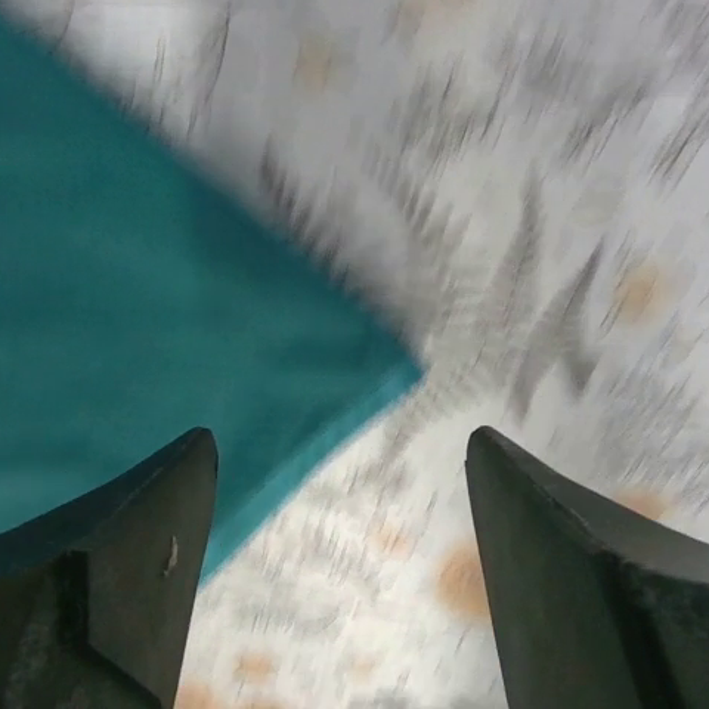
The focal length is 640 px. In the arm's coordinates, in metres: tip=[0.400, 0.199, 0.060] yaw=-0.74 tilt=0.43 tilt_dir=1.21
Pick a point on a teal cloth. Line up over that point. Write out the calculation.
Teal cloth: pixel (5, 303)
Going straight down, the gripper lands at: (371, 341)
Offset right in the picture: about -0.121 m
Offset up in the picture: about 0.008 m
Picture right, in the arm's axes = (cos(yaw), sin(yaw)) = (cos(-0.74), sin(-0.74)) = (0.738, -0.674)
Picture up, in the arm's axes = (-sin(yaw), cos(yaw)) = (0.674, 0.738)
Move = offset right * picture right + offset up * picture up = -0.121 * (0.738, -0.674) + 0.008 * (0.674, 0.738) = (-0.084, 0.087) m
New position = tip + move = (0.400, 0.199) + (-0.084, 0.087) = (0.316, 0.286) m
Distance to move = sqrt((-0.084)^2 + 0.087^2) = 0.121 m
Lined up already (within 0.02 m)? 0.121 >= 0.02, so no
